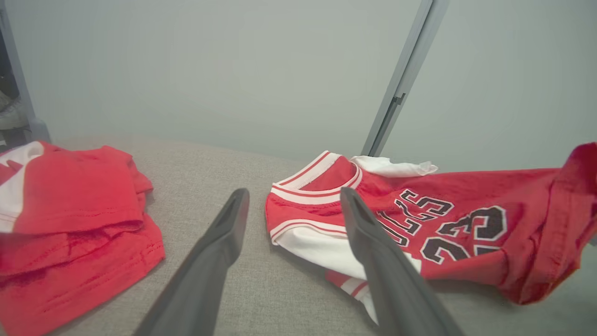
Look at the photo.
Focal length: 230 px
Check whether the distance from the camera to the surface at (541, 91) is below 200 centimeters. yep
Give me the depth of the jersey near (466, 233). 24.9 centimeters
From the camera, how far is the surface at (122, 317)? 15.3 centimeters
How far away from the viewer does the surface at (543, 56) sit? 60.8 centimeters
